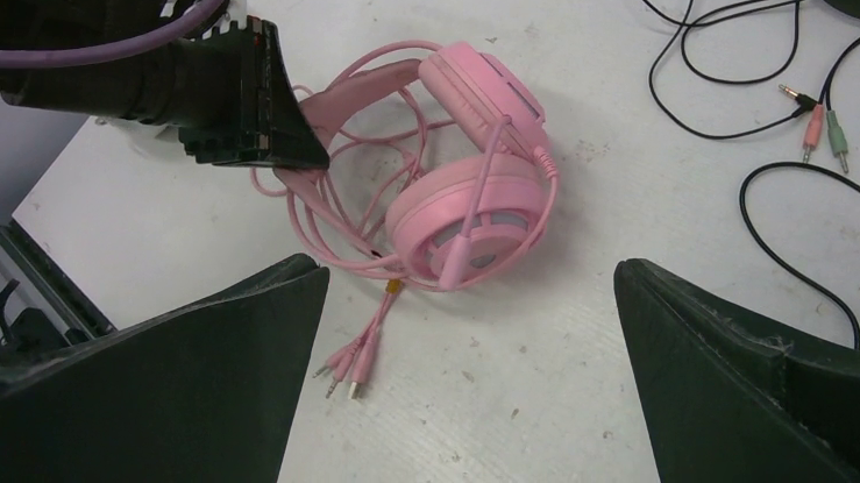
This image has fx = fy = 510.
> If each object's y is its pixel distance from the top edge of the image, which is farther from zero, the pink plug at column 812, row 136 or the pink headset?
the pink headset
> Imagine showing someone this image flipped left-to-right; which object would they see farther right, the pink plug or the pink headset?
the pink headset
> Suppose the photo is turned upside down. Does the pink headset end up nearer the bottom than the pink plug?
no
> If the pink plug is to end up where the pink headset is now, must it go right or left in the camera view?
left
